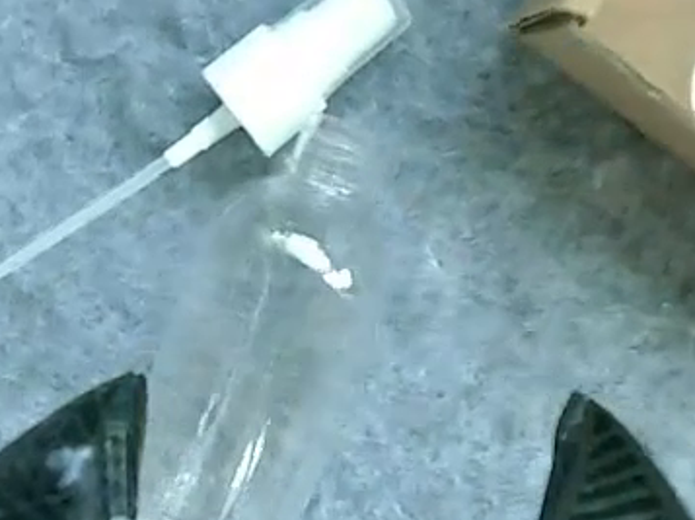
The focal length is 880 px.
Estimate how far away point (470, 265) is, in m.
0.197
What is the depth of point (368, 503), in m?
0.209
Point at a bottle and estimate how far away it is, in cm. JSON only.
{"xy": [261, 359], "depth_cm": 20.6}
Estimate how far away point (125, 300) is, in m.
0.207
